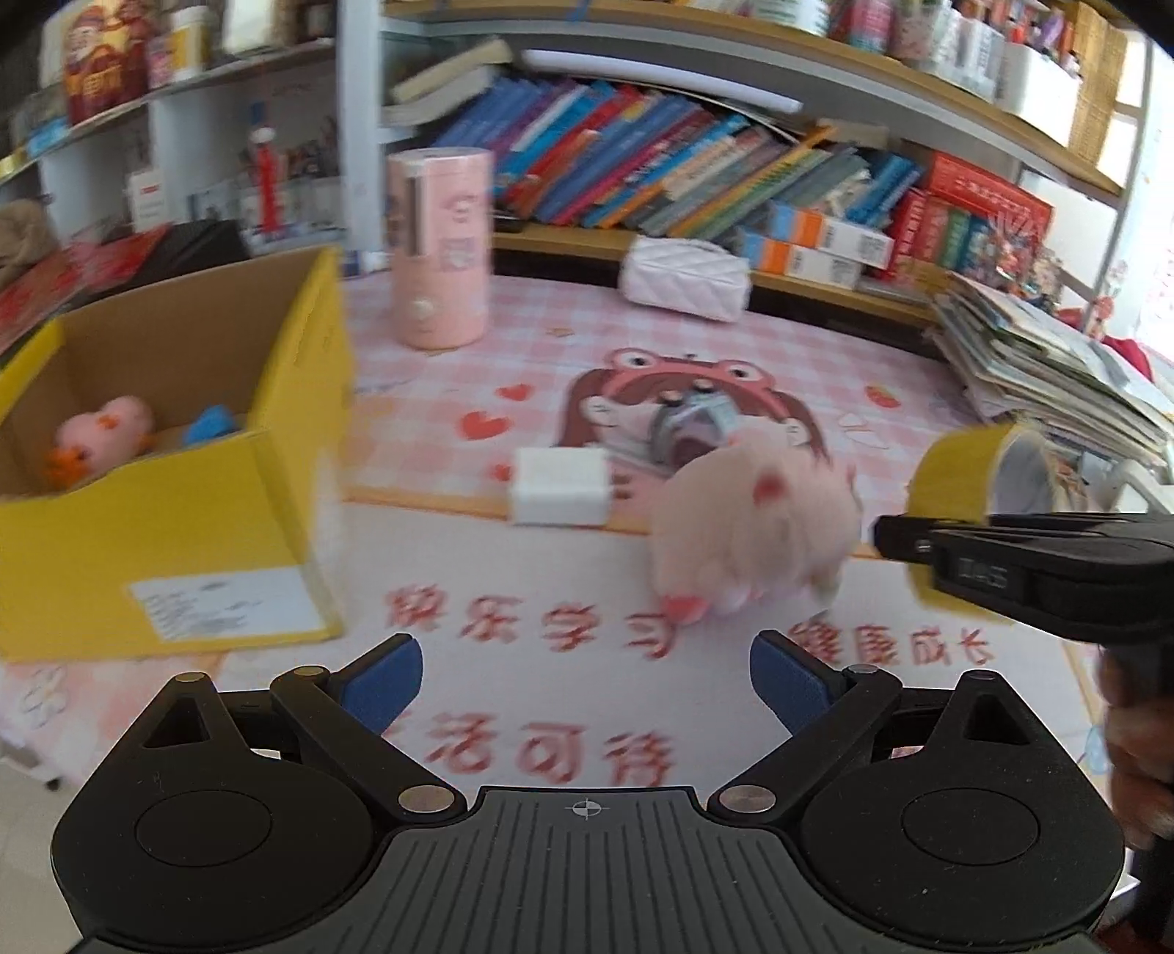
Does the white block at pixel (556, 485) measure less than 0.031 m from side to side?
no
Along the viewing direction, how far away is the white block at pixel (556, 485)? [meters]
approximately 0.282 m
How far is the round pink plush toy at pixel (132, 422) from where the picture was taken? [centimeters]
approximately 27.4 cm
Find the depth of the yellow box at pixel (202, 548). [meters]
approximately 0.169 m
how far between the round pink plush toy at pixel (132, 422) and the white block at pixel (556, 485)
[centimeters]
approximately 29.9 cm
